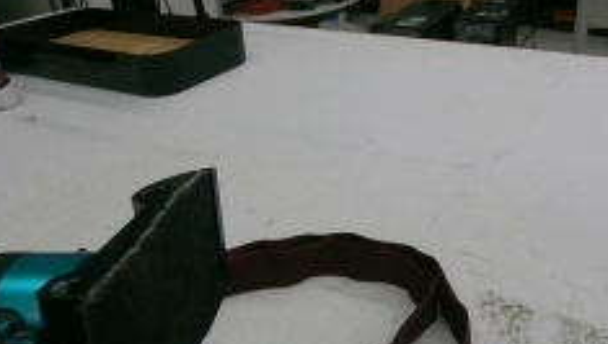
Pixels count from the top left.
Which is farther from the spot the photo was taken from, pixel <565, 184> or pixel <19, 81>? Pixel <19, 81>, I'd say.
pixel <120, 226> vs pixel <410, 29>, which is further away Pixel <410, 29> is more distant.
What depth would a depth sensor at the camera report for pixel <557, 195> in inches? It's roughly 9.2 in from the lens.
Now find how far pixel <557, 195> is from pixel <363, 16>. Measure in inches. Just about 121.5 in.
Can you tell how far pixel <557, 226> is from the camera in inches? Looks like 8.4 in.
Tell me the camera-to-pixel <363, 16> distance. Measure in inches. 125.2 in.
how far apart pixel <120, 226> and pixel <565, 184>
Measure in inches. 7.8 in or so.
